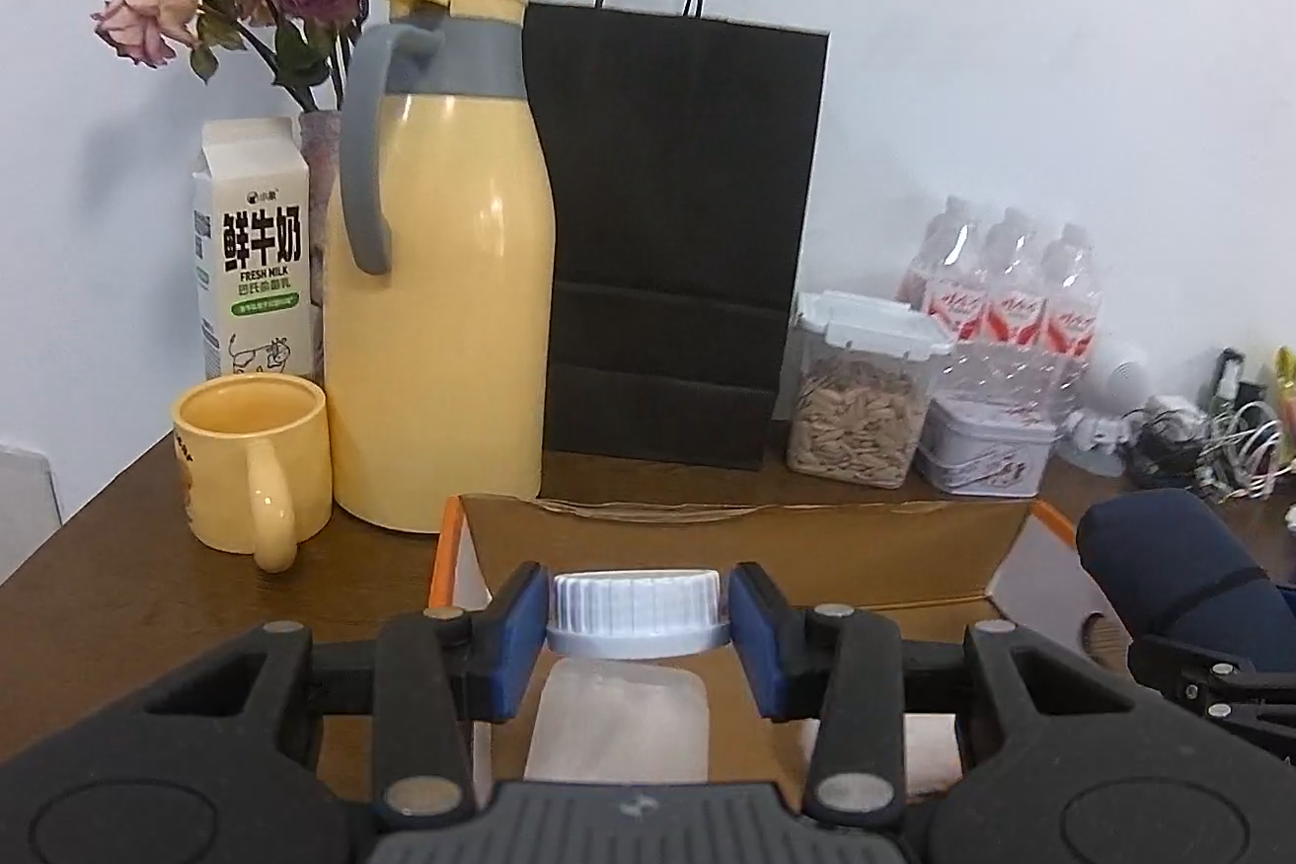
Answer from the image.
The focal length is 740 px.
Input: If the left arm grips the tall yellow jug across its width and the right arm grips the white ribbed plastic lid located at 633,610 the same way, which arm's gripper is open wider, right arm or left arm?
Output: left arm
Input: Does the tall yellow jug fail to be farther from the lens than the white ribbed plastic lid?
Output: no
Input: Would you advise leaving a bigger empty area for the white ribbed plastic lid than for the tall yellow jug on a desk?
Output: no
Input: What sign is the white plastic tub located at 978,449's horizontal offset from centre if leftward counts as positive, positive or negative?
Output: negative
